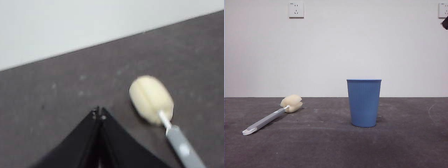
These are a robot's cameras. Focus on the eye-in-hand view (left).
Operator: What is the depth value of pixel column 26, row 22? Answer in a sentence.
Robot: In camera coordinates, pixel column 26, row 22 has a depth of 71.2 cm.
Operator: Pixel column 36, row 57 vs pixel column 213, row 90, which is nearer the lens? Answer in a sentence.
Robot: Out of pixel column 36, row 57 and pixel column 213, row 90, closest to the camera is pixel column 213, row 90.
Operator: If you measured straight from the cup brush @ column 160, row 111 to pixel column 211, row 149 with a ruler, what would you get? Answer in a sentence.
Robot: The distance separating the cup brush @ column 160, row 111 and pixel column 211, row 149 is roughly 8.1 cm.
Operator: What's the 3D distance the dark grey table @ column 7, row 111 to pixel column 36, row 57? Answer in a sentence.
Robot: Taking depth into account, the dark grey table @ column 7, row 111 and pixel column 36, row 57 are 24.8 cm apart.
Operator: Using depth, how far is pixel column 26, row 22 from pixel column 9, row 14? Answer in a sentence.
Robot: Between pixel column 26, row 22 and pixel column 9, row 14, the distance is 4.5 cm.
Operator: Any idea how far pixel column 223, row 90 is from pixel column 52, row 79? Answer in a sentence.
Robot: The straight-line distance between pixel column 223, row 90 and pixel column 52, row 79 is 36.1 cm.
